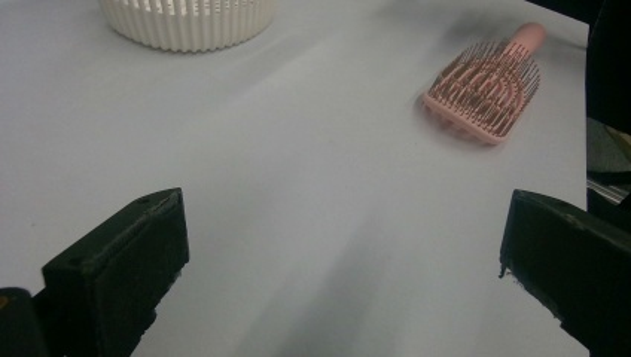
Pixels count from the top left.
The z-distance from the camera to the brush seen at (487, 88) is 10.9 inches.
From the viewpoint of this photo, the basket seen at (189, 23) is 9.0 inches away.
The range from the camera to the point at (414, 134) is 9.6 inches.
Seen from the camera, the point at (81, 103) lies at a depth of 8.1 inches.
Comparing how far the point at (15, 243) and the point at (421, 152) are from the camera, the nearer is the point at (15, 243).
The distance separating the brush seen at (487, 88) and the basket seen at (189, 23) is roughly 9.6 inches.
